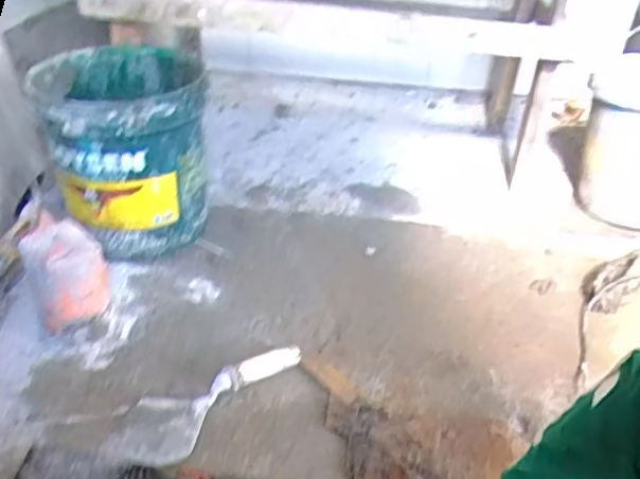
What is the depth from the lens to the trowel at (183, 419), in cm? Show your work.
Edges: (110, 434), (298, 364)
Actual size parallel to the image plane ≈ 27.9 cm
Apparent size = √((298 - 110)² + (434 - 364)²) = 201 px
Focal length ≈ 620 px
Depth = focal length · actual size / apparent size = 620 · 27.9 / 201 = 86.1 cm
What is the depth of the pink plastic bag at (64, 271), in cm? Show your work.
Edges: (44, 210), (81, 321)
Actual size parallel to the image plane ≈ 17.3 cm
Apparent size = √((81 - 44)² + (321 - 210)²) = 117 px
Depth = focal length · actual size / apparent size = 620 · 17.3 / 117 = 91.7 cm
